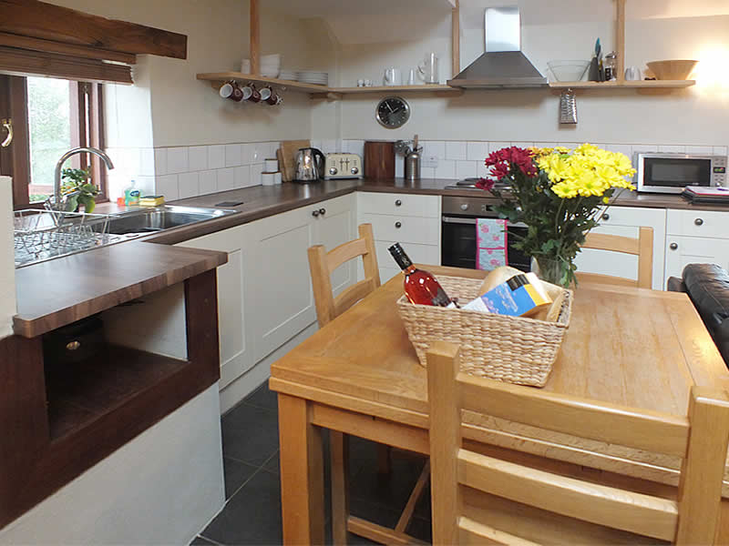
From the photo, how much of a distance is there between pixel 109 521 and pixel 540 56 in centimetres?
361

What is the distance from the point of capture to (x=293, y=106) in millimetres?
4168

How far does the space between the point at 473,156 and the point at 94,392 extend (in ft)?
10.6

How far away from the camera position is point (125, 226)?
263cm

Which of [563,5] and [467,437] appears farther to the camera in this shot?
[563,5]

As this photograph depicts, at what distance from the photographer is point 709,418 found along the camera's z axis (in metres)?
0.70

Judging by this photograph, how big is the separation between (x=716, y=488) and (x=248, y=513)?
157 centimetres

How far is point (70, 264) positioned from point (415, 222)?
2.47 m

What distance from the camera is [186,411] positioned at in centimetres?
181

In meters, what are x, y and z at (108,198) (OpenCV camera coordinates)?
(-1.23, -0.36, 2.97)

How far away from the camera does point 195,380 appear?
1.84m

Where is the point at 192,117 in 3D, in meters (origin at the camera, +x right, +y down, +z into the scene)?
(-0.88, -0.79, 3.15)

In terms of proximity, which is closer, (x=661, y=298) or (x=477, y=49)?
(x=661, y=298)

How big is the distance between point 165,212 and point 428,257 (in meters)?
1.70

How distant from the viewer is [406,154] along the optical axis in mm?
4332

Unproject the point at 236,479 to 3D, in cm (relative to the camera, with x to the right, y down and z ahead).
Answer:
(-45, 73, 218)

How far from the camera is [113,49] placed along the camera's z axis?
2.51 metres

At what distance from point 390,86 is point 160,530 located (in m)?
3.18

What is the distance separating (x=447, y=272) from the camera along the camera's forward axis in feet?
6.73

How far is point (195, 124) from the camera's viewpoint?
3180 millimetres

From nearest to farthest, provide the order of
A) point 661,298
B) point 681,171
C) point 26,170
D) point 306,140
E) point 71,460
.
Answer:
point 71,460 → point 661,298 → point 26,170 → point 681,171 → point 306,140

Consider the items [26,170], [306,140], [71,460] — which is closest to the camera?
[71,460]

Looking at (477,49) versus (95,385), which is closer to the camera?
(95,385)
